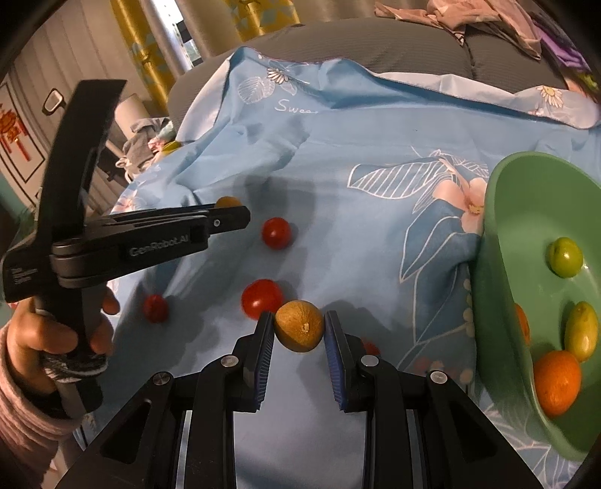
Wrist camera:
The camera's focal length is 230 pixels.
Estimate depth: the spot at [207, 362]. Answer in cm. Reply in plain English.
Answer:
The distance between the lens and the spot at [207, 362] is 16 cm.
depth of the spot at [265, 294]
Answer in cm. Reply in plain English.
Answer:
The depth of the spot at [265, 294] is 16 cm.
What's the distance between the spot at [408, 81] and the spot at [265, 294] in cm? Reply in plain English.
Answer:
Straight-line distance, the spot at [408, 81] to the spot at [265, 294]: 43 cm.
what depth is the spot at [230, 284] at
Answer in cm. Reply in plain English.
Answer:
The spot at [230, 284] has a depth from the camera of 20 cm.
